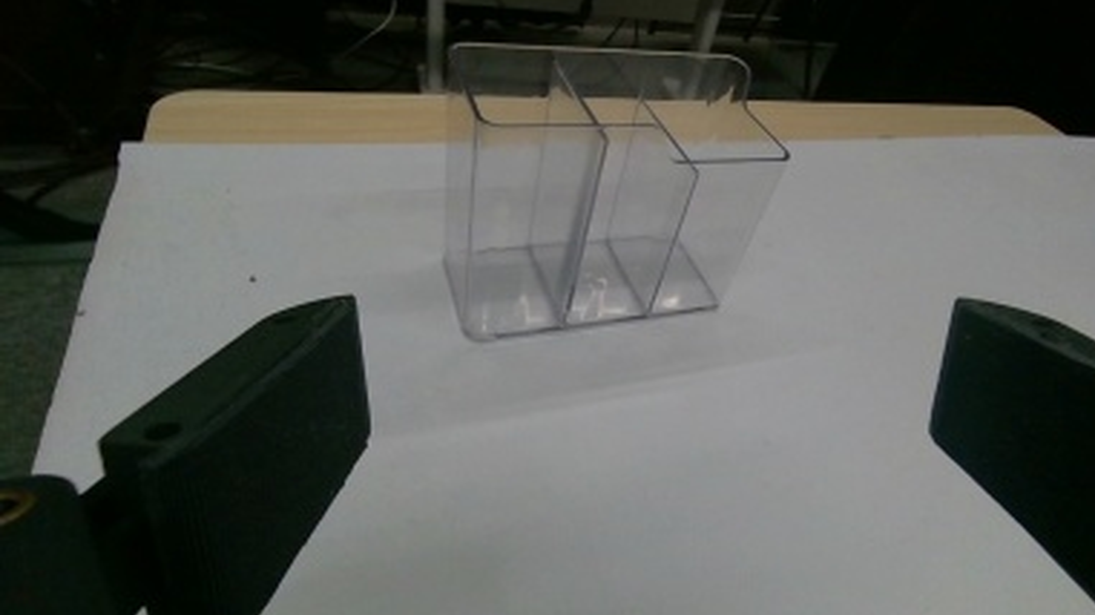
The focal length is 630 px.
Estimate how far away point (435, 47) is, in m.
1.519
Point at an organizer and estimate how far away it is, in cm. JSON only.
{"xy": [616, 156], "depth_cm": 21.8}
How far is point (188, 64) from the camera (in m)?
1.492
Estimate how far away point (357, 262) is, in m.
0.284
